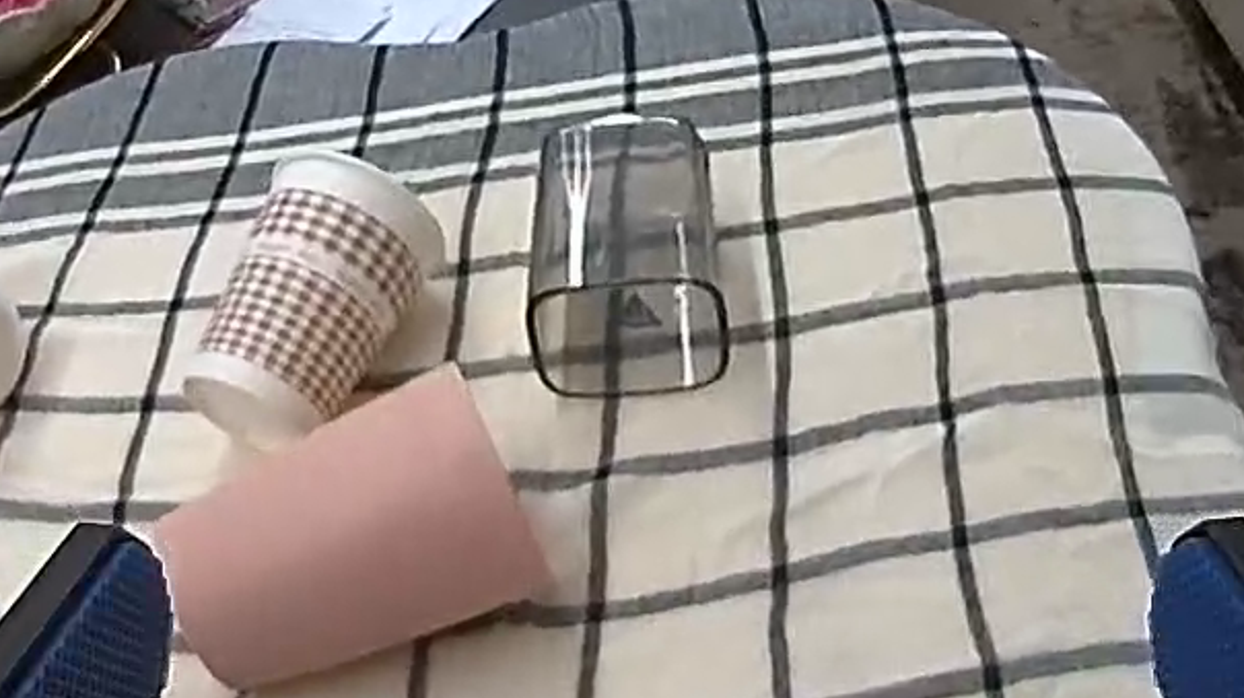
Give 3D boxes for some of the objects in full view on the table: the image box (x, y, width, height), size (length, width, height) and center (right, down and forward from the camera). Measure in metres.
1. gray transparent glass: [527, 115, 202, 282], [0.079, 0.071, 0.056], [-0.001, -0.031, 0.448] m

